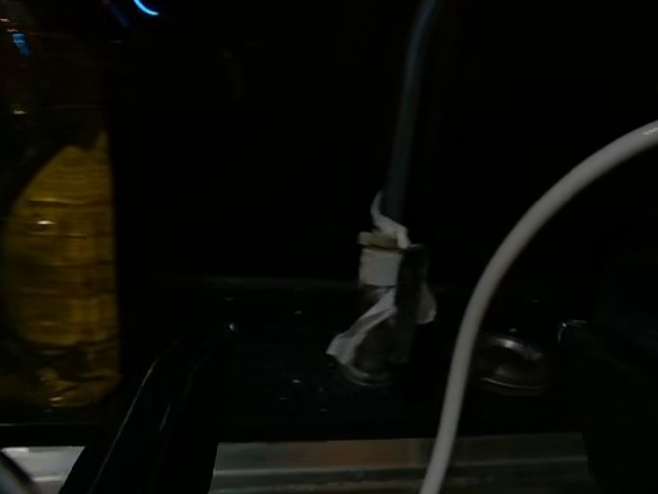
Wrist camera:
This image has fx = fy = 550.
Between the spot at 510,263 and the tap seen at 387,280, the nearer to the camera turns out to be the spot at 510,263.
In this image, the depth of the spot at 86,314 is roughly 330 millimetres.
In this image, the depth of the spot at 300,468 is roughly 331 millimetres.
Along the camera's viewing axis, the spot at 40,301 is 327 millimetres out.
As the crow flies, the tap seen at 387,280 to the spot at 300,468 is 127 millimetres.
In this image, the depth of the spot at 91,277 is roughly 324 millimetres.
As the crow flies, the spot at 510,263 to the spot at 261,391 is 179 millimetres.
The depth of the spot at 261,391 is 358 millimetres.
